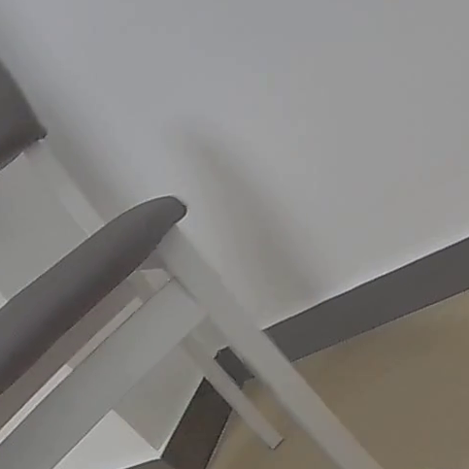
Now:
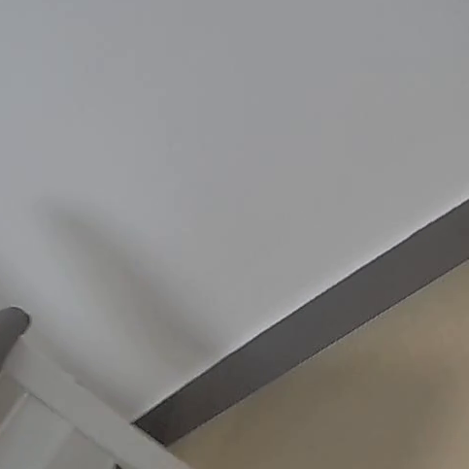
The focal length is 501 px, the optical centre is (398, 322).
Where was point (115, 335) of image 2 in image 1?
[224, 262]
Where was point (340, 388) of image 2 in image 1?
[432, 347]
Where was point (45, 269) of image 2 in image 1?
[169, 189]
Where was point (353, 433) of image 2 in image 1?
[440, 389]
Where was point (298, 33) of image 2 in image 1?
[449, 0]
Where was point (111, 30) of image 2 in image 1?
out of view
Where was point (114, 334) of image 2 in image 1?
[223, 261]
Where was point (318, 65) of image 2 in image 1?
[464, 34]
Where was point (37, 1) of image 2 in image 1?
out of view
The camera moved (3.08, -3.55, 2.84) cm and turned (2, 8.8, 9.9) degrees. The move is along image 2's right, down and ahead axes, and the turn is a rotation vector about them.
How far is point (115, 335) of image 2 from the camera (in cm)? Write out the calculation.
Same point in image 1: (224, 262)
Lens distortion: too large to triangulate
Estimated depth ≈ 81.5 cm
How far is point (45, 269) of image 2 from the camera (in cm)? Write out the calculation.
Same point in image 1: (169, 189)
Lens distortion: too large to triangulate
Estimated depth ≈ 72.6 cm
